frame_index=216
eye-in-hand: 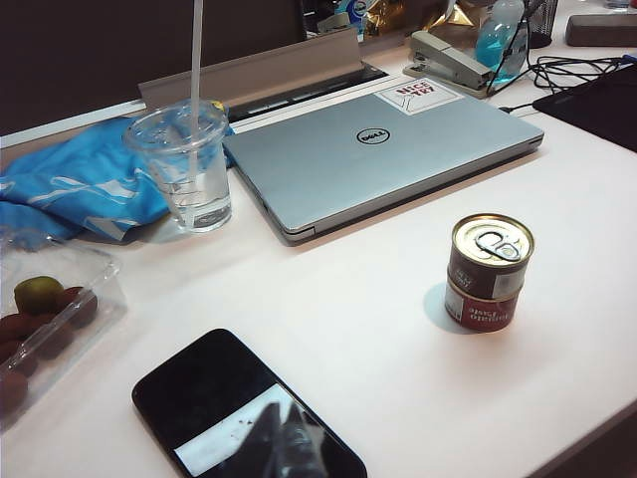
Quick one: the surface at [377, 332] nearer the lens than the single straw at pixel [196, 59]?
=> yep
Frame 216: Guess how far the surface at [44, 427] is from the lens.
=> The camera is 12.5 inches from the surface at [44, 427].
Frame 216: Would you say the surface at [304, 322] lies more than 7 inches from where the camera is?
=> yep
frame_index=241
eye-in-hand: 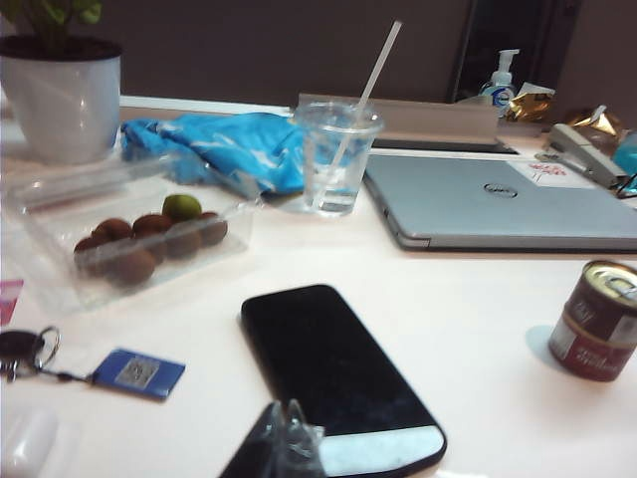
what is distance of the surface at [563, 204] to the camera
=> Approximately 21.9 inches.
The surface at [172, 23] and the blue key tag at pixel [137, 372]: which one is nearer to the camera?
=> Closer: the blue key tag at pixel [137, 372]
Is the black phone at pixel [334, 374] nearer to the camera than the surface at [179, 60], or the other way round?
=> The black phone at pixel [334, 374] is closest.
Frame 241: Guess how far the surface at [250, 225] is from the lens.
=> 16.5 inches or so.
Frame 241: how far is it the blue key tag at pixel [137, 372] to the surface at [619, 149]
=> 28.6 inches
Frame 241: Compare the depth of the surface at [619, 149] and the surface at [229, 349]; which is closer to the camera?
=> The surface at [229, 349] is nearer the lens.
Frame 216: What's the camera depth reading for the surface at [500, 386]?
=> Around 12.2 inches.
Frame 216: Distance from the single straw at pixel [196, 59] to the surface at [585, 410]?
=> Roughly 16.7 inches in a straight line.
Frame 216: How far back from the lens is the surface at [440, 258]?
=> Close to 16.1 inches.
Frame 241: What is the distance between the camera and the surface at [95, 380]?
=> It's roughly 11.0 inches from the lens.
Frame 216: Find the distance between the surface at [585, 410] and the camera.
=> The surface at [585, 410] sits about 11.5 inches away.
